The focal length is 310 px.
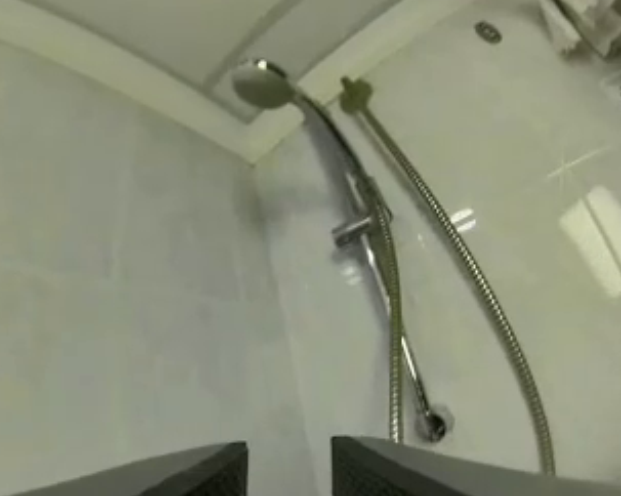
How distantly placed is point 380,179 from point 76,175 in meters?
0.49

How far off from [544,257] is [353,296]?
0.972 feet

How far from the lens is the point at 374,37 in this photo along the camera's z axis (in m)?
0.60

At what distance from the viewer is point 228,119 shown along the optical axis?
2.331 ft

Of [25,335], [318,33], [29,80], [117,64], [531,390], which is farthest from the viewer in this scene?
[318,33]

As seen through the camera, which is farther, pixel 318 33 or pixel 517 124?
pixel 318 33

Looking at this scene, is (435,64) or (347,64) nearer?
(435,64)

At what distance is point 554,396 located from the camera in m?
0.31

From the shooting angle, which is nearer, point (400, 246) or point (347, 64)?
point (400, 246)

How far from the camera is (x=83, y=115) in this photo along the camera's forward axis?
425mm

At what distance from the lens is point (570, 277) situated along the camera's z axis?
339 mm

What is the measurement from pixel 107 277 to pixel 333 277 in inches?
14.48

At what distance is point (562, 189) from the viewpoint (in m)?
0.37

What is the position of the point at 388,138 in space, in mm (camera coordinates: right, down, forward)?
(140, -198, 543)

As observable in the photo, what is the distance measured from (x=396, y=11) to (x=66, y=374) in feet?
2.71

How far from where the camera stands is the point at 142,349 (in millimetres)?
341

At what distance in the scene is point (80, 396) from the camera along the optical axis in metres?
0.26

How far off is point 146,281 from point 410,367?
381mm

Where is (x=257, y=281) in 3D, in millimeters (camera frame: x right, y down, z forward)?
(-104, 65, 591)

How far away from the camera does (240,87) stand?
1.229ft

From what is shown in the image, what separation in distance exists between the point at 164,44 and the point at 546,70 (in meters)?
0.68

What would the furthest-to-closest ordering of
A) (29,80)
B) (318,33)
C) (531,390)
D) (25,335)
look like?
(318,33)
(29,80)
(531,390)
(25,335)

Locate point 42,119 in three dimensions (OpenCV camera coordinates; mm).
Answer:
(-394, -206, 358)
